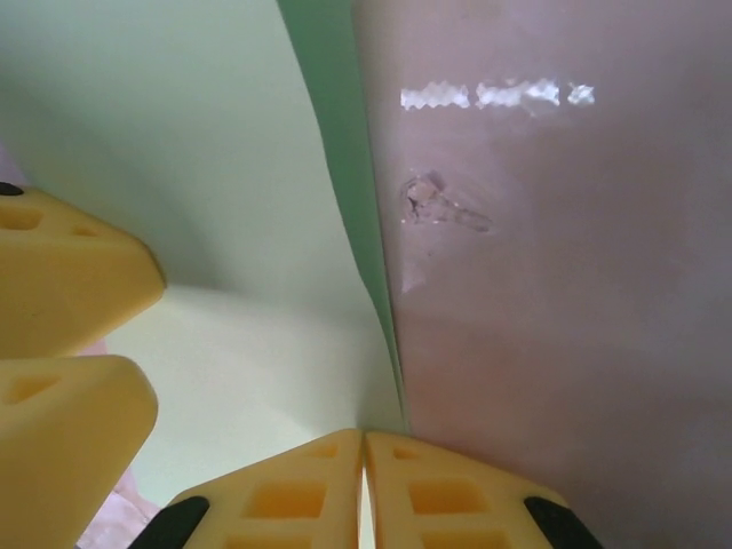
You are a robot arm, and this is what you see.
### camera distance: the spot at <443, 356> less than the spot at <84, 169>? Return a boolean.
True

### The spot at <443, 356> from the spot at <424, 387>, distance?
The estimated distance from the spot at <424, 387> to the spot at <443, 356> is 0.008 m.

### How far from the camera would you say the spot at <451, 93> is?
The spot at <451, 93> is at a depth of 0.056 m.

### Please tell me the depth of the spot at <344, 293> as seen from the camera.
The distance from the camera to the spot at <344, 293> is 0.077 m.

